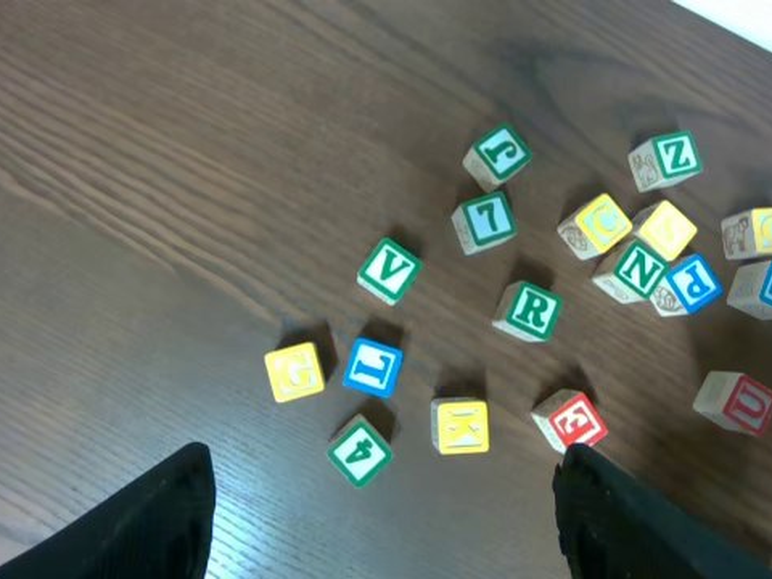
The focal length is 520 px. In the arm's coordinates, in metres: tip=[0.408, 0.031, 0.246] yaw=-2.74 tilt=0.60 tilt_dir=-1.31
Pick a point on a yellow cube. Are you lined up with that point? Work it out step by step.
Yellow cube: pixel (293, 364)
Where the gripper would land if lowered vertically: (344, 392)
Gap right in the picture ~ -0.031 m
Gap up in the picture ~ 0.019 m
Picture right, in the arm's axes = (cos(yaw), sin(yaw)) = (cos(-2.74), sin(-2.74)) = (-0.920, -0.391)
Picture up, in the arm's axes = (-sin(yaw), cos(yaw)) = (0.391, -0.920)
Move = gap right * picture right + gap up * picture up = -0.031 * (-0.920, -0.391) + 0.019 * (0.391, -0.920) = (0.036, -0.005) m
New position = tip + move = (0.408, 0.031) + (0.036, -0.005) = (0.444, 0.026) m
Distance to move = sqrt(0.036**2 + (-0.005)**2) = 0.036 m
Lined up (within 0.02 m)? 0.036 >= 0.02, so no
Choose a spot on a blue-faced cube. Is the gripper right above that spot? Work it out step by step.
Blue-faced cube: pixel (375, 359)
Where the gripper would land if lowered vertically: (344, 392)
Gap right in the picture ~ 0.018 m
Gap up in the picture ~ 0.022 m
Picture right, in the arm's axes = (cos(yaw), sin(yaw)) = (cos(-2.74), sin(-2.74)) = (-0.920, -0.391)
Picture up, in the arm's axes = (-sin(yaw), cos(yaw)) = (0.391, -0.920)
Move = gap right * picture right + gap up * picture up = 0.018 * (-0.920, -0.391) + 0.022 * (0.391, -0.920) = (-0.008, -0.027) m
New position = tip + move = (0.408, 0.031) + (-0.008, -0.027) = (0.400, 0.004) m
Distance to move = sqrt((-0.008)**2 + (-0.027)**2) = 0.028 m
Lined up (within 0.02 m)? 0.028 >= 0.02, so no
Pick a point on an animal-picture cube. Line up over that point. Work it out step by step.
Animal-picture cube: pixel (594, 230)
Where the gripper would land if lowered vertically: (344, 392)
Gap right in the picture ~ 0.159 m
Gap up in the picture ~ 0.105 m
Picture right, in the arm's axes = (cos(yaw), sin(yaw)) = (cos(-2.74), sin(-2.74)) = (-0.920, -0.391)
Picture up, in the arm's axes = (-sin(yaw), cos(yaw)) = (0.391, -0.920)
Move = gap right * picture right + gap up * picture up = 0.159 * (-0.920, -0.391) + 0.105 * (0.391, -0.920) = (-0.105, -0.159) m
New position = tip + move = (0.408, 0.031) + (-0.105, -0.159) = (0.303, -0.128) m
Distance to move = sqrt((-0.105)**2 + (-0.159)**2) = 0.191 m
Lined up before moving (within 0.02 m)? 0.191 >= 0.02, so no
